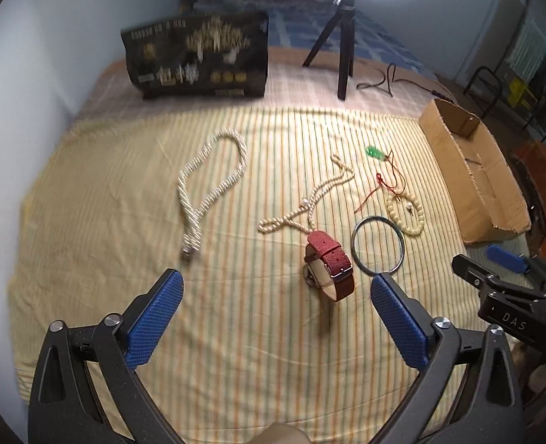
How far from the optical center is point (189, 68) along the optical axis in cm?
27.7

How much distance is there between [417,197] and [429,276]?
109mm

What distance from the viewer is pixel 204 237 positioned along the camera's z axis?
228mm

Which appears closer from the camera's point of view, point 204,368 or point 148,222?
point 204,368

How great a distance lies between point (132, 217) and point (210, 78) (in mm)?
235

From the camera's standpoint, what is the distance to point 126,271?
20.3 centimetres

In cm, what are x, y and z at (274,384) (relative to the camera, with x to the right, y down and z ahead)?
(0.1, 15.2, 17.4)

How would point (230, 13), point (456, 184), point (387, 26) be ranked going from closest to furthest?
1. point (230, 13)
2. point (456, 184)
3. point (387, 26)

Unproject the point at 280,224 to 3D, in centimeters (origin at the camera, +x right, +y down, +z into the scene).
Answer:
(0.8, 0.2, 23.9)

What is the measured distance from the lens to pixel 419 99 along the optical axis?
39.1 centimetres

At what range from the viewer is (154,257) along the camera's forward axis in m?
0.213

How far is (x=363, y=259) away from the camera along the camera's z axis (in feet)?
0.751

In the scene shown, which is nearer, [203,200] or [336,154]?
[203,200]

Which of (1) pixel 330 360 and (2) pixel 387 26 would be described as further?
(2) pixel 387 26

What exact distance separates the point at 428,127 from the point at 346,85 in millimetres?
169

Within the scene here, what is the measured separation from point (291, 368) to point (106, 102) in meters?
0.525

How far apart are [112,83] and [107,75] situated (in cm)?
6.2

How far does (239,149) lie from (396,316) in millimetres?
256

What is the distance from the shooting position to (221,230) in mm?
233

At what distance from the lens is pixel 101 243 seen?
0.689 ft

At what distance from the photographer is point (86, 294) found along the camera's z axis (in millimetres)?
184

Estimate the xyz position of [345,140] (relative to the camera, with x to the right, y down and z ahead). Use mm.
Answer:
(103, -115, 299)

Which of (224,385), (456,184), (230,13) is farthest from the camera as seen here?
(456,184)
